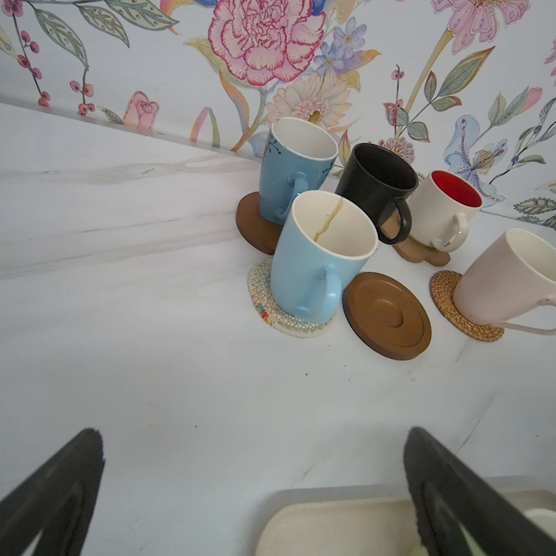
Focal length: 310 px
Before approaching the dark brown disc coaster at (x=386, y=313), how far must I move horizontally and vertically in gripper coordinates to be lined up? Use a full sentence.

In gripper coordinates, pointing the fingers straight at the dark brown disc coaster at (x=386, y=313) calls for a shift of 0.158 metres right and 0.123 metres down.

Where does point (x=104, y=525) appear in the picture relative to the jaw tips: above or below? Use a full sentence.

In the picture, point (x=104, y=525) is below the jaw tips.

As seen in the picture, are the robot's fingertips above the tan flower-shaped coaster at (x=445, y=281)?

No.

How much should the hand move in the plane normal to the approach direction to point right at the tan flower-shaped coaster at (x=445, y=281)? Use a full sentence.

To line the gripper up with the tan flower-shaped coaster at (x=445, y=281) in its own frame, it should move 0.274 metres right and 0.126 metres down.

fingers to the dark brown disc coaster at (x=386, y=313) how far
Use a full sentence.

Distance from the claw tips to the dark brown disc coaster at (x=386, y=313) is estimated at 0.320 metres.

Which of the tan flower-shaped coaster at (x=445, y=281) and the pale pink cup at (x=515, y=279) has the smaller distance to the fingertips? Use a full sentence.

Between the pale pink cup at (x=515, y=279) and the tan flower-shaped coaster at (x=445, y=281), the end-of-arm tool is nearest to the pale pink cup.

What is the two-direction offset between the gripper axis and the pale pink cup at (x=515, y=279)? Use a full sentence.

The in-plane displacement from the gripper axis to the pale pink cup at (x=515, y=279) amounts to 0.286 metres right and 0.073 metres down.

